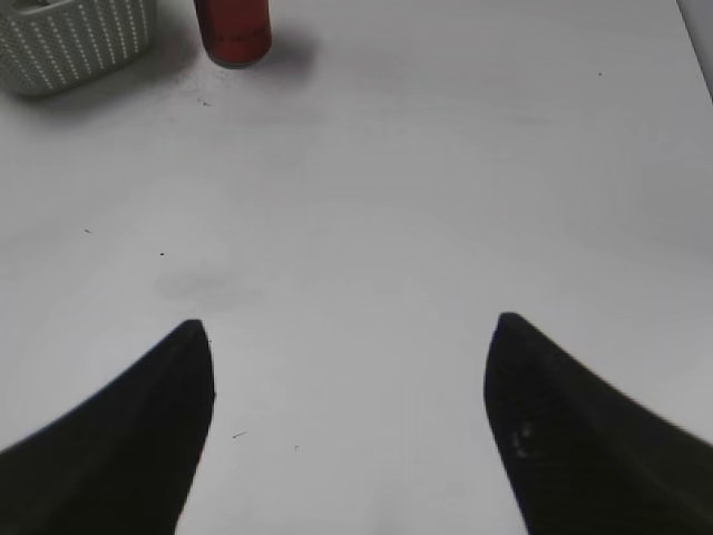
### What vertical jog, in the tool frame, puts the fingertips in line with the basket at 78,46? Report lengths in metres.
Move 0.042 m up.

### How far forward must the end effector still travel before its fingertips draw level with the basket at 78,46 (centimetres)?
Approx. 31.4 cm.

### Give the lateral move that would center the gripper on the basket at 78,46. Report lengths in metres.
I'd say 0.186 m left.

